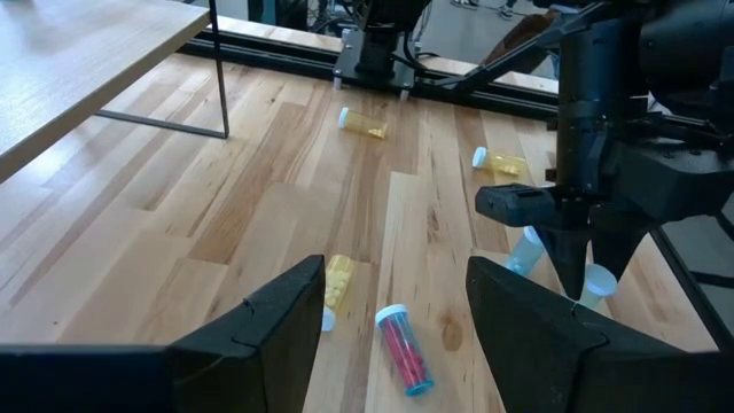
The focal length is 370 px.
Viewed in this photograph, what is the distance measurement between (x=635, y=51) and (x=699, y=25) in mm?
34

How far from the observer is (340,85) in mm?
567

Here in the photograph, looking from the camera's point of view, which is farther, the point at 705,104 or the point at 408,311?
the point at 408,311

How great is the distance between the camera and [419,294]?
32.8cm

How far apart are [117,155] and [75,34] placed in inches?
5.93

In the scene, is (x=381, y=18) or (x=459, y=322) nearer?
(x=459, y=322)

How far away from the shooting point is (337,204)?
0.392 meters

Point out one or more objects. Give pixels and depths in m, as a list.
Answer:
- red bottle [404,347]: 0.273 m
- yellow bottle [338,281]: 0.323 m

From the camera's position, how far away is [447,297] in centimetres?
32.9

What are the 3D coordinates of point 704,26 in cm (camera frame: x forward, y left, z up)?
(19.6, -17.8, 9.7)

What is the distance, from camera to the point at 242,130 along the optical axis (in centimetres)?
46.0

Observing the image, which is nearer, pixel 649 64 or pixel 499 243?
pixel 649 64

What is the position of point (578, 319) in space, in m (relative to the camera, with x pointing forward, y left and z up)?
(0.068, -0.039, -0.020)

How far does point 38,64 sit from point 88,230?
14.6 centimetres

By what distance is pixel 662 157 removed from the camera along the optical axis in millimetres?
211

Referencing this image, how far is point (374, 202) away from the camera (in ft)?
1.321

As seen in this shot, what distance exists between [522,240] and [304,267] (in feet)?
0.907

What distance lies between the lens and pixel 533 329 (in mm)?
73
